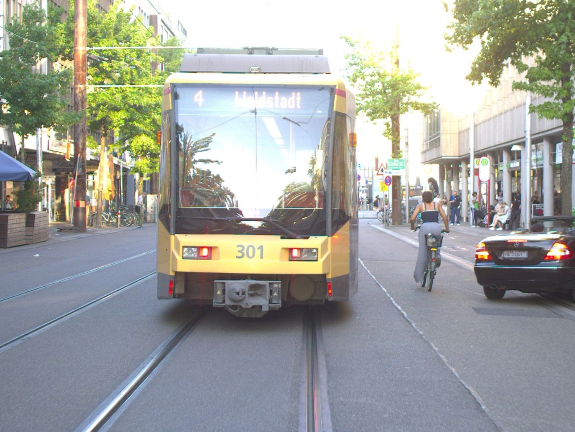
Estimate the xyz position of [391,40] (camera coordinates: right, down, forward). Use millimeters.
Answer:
(5836, -9813, 69954)

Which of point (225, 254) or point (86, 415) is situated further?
point (225, 254)

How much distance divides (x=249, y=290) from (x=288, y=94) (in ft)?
8.17

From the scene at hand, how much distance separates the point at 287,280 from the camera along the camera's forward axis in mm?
14370

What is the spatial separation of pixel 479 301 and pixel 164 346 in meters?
7.86

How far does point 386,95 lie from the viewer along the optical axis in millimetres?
71336

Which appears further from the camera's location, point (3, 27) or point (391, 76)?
point (391, 76)

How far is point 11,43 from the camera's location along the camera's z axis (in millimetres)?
51626

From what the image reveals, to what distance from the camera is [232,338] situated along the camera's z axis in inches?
530

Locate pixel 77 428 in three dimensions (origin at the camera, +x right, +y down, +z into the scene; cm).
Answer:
(-140, 141, 831)

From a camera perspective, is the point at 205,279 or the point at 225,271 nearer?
the point at 225,271

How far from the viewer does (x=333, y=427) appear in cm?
843

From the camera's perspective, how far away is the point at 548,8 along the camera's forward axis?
2531 centimetres

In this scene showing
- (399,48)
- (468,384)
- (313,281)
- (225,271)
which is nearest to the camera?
(468,384)

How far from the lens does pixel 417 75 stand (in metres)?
70.2

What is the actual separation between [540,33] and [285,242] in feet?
44.0

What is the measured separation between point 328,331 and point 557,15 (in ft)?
42.9

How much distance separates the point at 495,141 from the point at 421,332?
50047 mm

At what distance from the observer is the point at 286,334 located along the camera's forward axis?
14.0m

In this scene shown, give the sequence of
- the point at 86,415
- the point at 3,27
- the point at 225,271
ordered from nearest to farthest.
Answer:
the point at 86,415
the point at 225,271
the point at 3,27

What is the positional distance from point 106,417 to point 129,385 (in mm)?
1397

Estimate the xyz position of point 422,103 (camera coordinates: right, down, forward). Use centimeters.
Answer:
(778, -644, 7163)

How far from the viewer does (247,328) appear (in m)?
14.4
